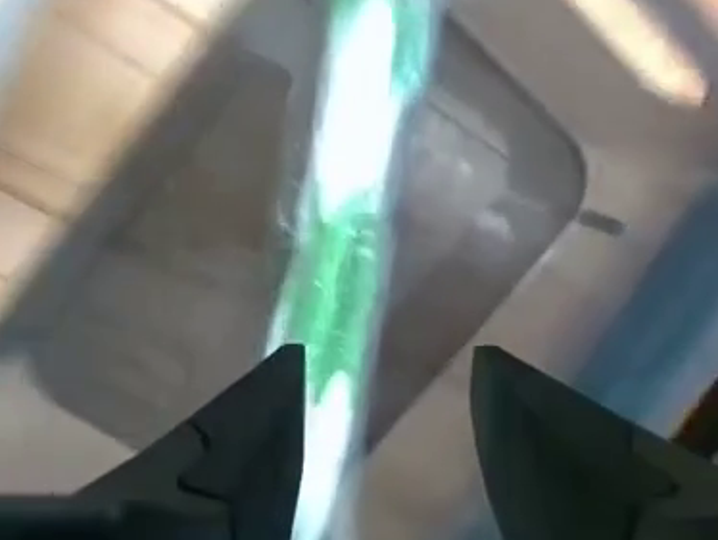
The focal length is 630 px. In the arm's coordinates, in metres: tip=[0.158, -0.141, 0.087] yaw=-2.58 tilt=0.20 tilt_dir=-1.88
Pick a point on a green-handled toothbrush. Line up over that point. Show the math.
Green-handled toothbrush: pixel (346, 204)
Spot straight below the gripper: (324, 262)
Gap right in the image ≈ 0.007 m
Gap up in the image ≈ 0.017 m
Image right, in the arm's axes = (cos(yaw), sin(yaw)) = (cos(-2.58), sin(-2.58)) = (-0.846, -0.533)
Image up, in the arm's axes = (-sin(yaw), cos(yaw)) = (0.533, -0.846)
Move = gap right × image right + gap up × image up = 0.007 × (-0.846, -0.533) + 0.017 × (0.533, -0.846) = (0.003, -0.018) m
Target = tip + move = (0.158, -0.141) + (0.003, -0.018) = (0.161, -0.159) m
Distance to move = √(0.003² + (-0.018)²) = 0.018 m
Lined up to begin with (within 0.02 m)? 0.018 < 0.02, so yes
